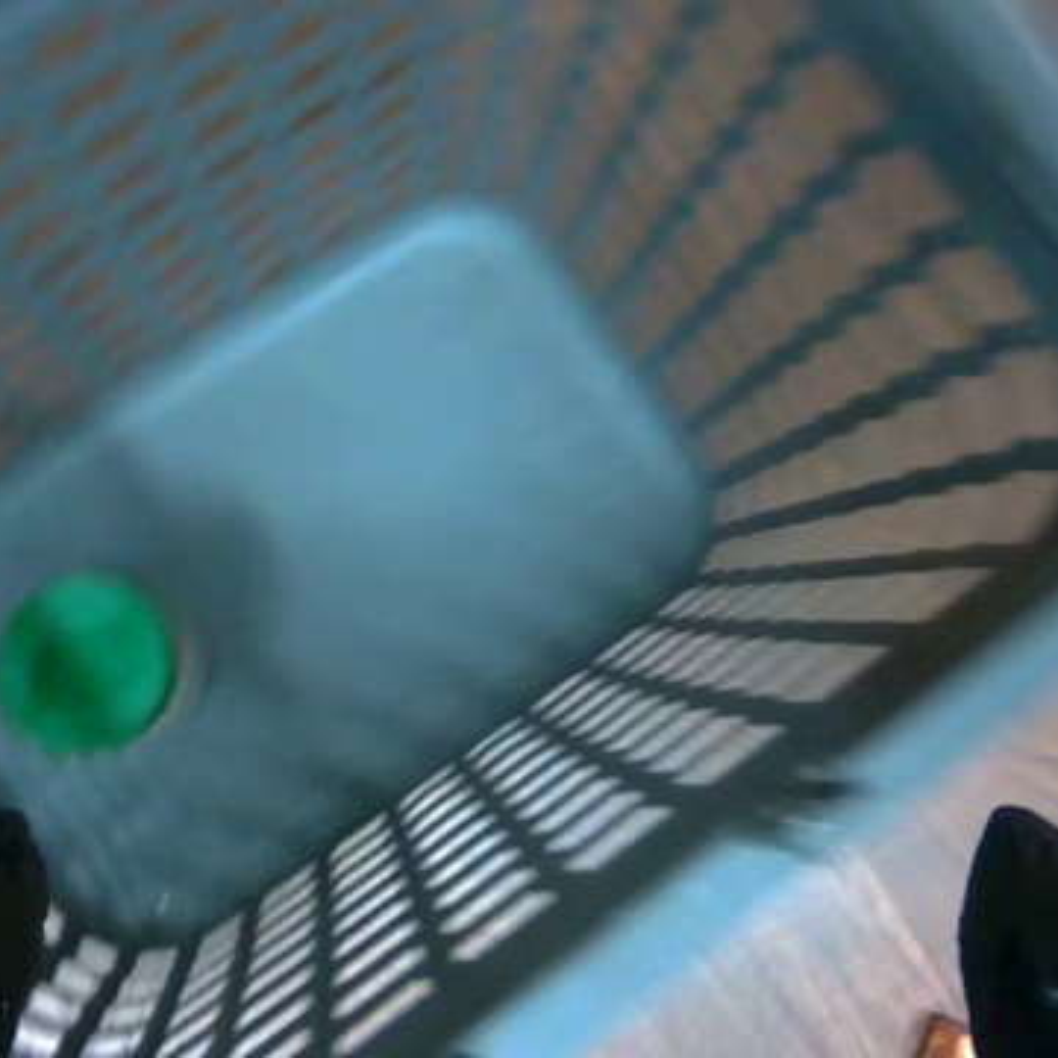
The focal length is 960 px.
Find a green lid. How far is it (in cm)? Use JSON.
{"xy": [83, 674], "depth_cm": 35.5}
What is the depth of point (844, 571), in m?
0.326
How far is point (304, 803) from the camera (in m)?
0.436
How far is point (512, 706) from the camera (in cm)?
44.7
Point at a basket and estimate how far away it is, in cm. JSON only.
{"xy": [606, 354], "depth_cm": 47.6}
